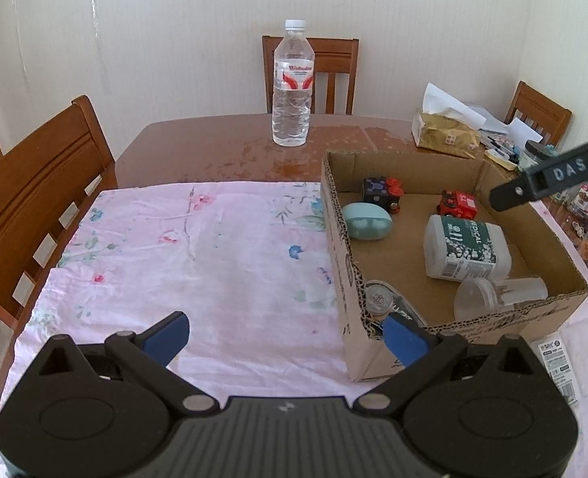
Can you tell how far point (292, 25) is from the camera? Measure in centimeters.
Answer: 37.6 cm
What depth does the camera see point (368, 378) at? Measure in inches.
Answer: 8.2 in
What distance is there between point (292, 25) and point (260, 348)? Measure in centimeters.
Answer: 44.3 cm
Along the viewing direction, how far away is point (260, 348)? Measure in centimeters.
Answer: 23.1 cm
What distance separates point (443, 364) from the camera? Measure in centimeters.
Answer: 7.3 cm
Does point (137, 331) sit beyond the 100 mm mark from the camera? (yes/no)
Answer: yes
